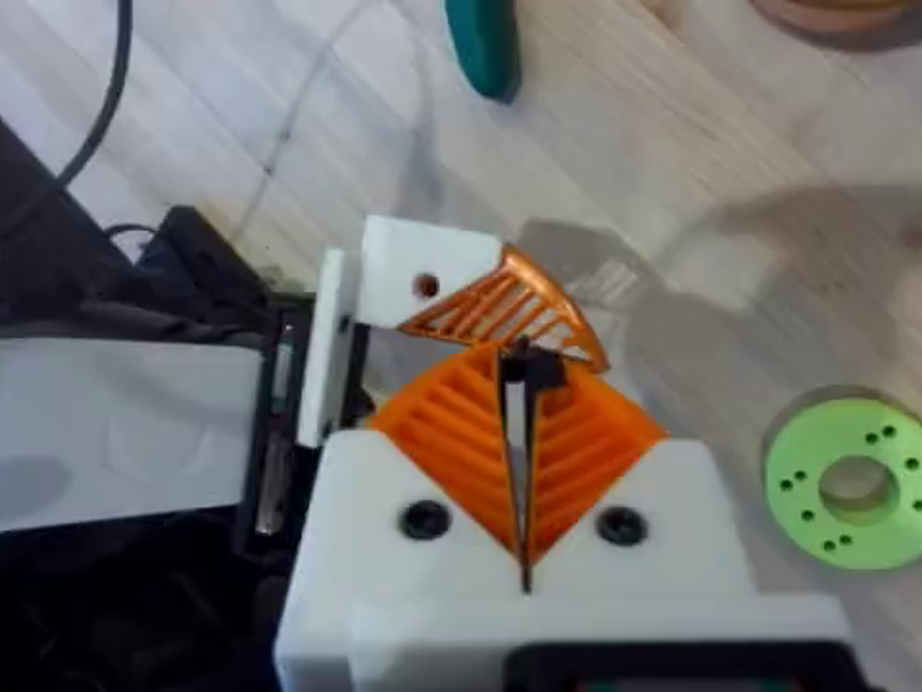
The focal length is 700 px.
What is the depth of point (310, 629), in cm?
11.0
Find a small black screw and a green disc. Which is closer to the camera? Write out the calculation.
Small black screw: at (619, 521), depth: about 14.1 cm
Green disc: at (871, 531), depth: about 36.0 cm
Compare the depths: 14.1 < 36.0
Answer: small black screw
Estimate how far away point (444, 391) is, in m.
0.169
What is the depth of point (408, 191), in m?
0.433
